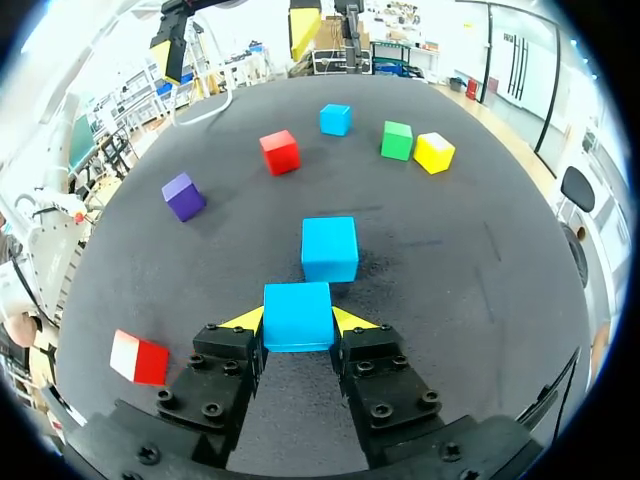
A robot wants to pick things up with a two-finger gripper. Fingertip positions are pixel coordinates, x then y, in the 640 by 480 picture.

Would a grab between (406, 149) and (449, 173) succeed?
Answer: No

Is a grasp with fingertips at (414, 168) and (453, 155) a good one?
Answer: Yes

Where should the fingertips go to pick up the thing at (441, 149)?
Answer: [[415, 140], [441, 180]]

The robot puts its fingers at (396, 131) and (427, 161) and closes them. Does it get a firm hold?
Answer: No

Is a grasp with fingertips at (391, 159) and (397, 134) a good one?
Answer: Yes

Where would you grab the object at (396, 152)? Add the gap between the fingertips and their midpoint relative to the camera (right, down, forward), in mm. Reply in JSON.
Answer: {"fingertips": [[371, 156], [416, 139]], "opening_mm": 76, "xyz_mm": [98, -93, 200]}

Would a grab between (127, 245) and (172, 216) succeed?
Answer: No

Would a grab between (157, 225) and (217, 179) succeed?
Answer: Yes

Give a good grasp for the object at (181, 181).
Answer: [[166, 217], [207, 187]]

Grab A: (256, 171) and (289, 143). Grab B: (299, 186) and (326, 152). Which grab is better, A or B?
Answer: A

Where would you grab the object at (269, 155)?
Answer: [[256, 166], [304, 150]]

